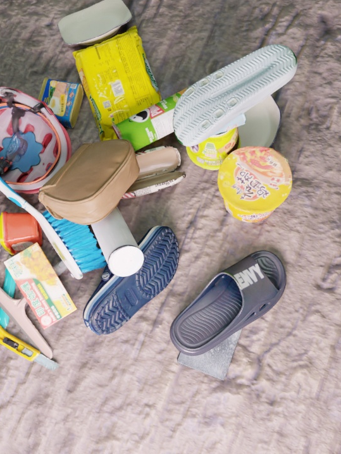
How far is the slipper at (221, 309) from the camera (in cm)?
108.8
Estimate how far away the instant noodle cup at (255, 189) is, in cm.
114.4
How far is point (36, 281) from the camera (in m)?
1.13
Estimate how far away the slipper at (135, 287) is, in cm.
114.2
